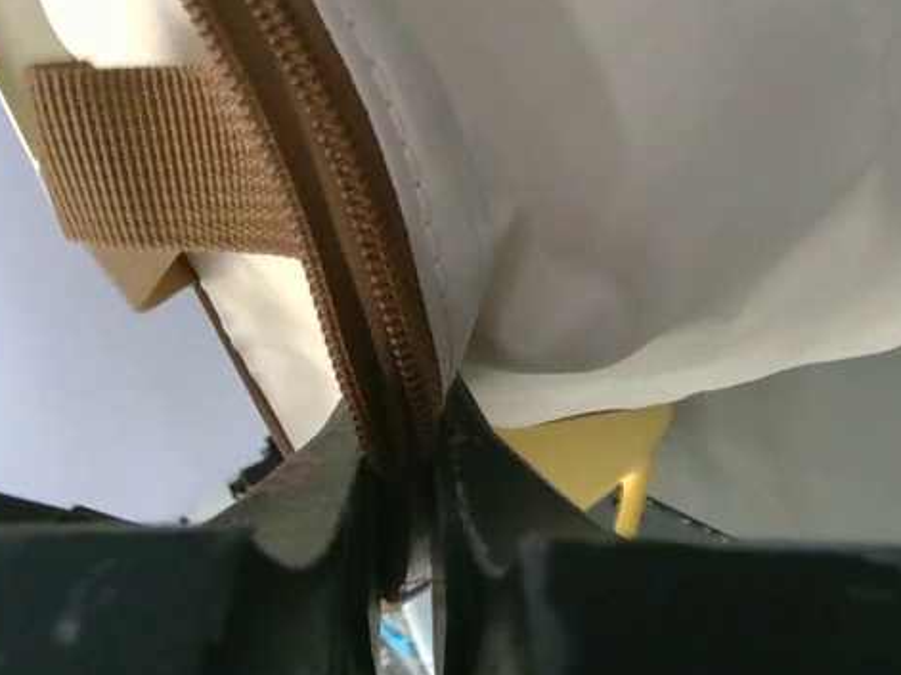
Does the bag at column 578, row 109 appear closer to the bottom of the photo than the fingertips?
No.
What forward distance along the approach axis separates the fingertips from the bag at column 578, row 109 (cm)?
1.3 centimeters.
